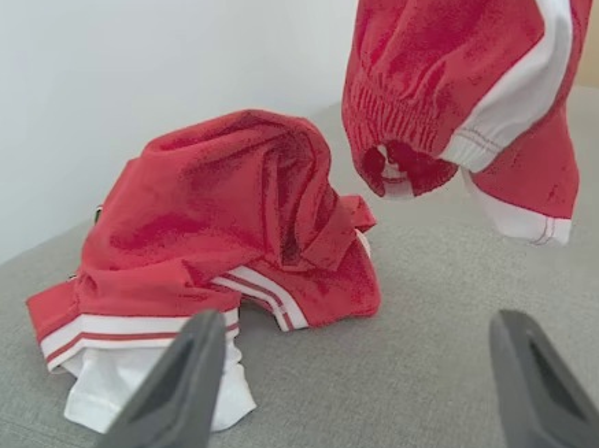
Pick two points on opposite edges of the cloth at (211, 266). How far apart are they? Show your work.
Real size ≈ 19.0 cm
Endpoints: (75, 376), (328, 174)
Apparent size = √((328 - 75)² + (376 - 174)²) = 324 px
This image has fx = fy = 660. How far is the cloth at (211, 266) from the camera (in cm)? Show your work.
Depth = focal length · real size / apparent size = 660 · 19.0 / 324 = 38.7 cm
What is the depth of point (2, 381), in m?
0.40
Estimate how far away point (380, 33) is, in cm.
26.3
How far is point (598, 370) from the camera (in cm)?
41.6
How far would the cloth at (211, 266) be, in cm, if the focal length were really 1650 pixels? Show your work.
Depth = focal length · real size / apparent size = 1650 · 19.0 / 324 = 96.8 cm
